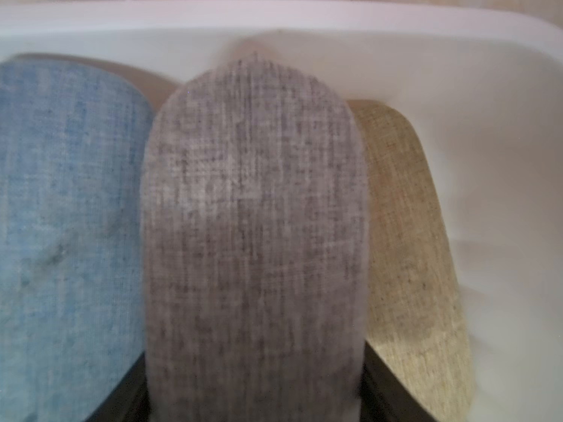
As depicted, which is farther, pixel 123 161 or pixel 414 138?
pixel 414 138

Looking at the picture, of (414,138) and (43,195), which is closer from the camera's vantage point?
(43,195)

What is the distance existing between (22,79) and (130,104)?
0.030 m

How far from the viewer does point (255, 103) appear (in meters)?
0.063

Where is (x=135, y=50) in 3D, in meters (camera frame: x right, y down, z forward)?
(-0.043, -0.044, 0.069)

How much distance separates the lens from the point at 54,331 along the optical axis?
0.069 m

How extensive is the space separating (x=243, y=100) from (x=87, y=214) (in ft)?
0.187

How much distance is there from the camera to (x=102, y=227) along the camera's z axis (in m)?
0.073

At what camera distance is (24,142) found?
6.5 centimetres

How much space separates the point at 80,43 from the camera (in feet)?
0.212

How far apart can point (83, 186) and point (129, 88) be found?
0.033m

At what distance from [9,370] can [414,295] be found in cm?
14.9

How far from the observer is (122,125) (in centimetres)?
7.6

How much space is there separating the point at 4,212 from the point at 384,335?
0.486ft

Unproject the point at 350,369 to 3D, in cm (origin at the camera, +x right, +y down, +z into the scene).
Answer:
(1.8, 4.0, 7.2)

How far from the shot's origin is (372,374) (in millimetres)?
72

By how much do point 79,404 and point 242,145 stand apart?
0.090 m

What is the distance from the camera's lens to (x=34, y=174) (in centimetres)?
6.5

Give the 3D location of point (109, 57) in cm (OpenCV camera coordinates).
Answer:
(-5.2, -4.3, 7.0)

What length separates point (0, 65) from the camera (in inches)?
2.51
